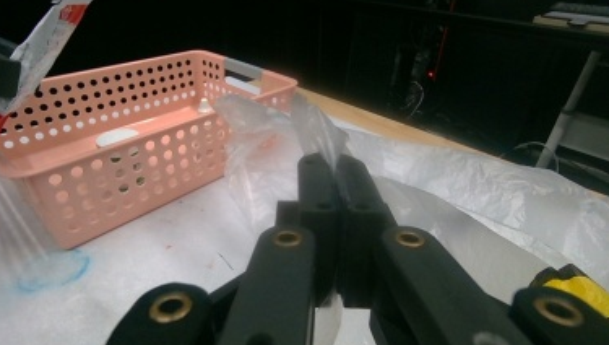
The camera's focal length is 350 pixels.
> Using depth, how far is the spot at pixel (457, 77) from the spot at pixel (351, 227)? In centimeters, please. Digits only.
198.1
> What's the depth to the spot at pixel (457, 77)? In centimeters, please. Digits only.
183.0
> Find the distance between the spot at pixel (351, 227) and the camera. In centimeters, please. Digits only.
7.9
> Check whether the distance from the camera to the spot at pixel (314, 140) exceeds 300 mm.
No
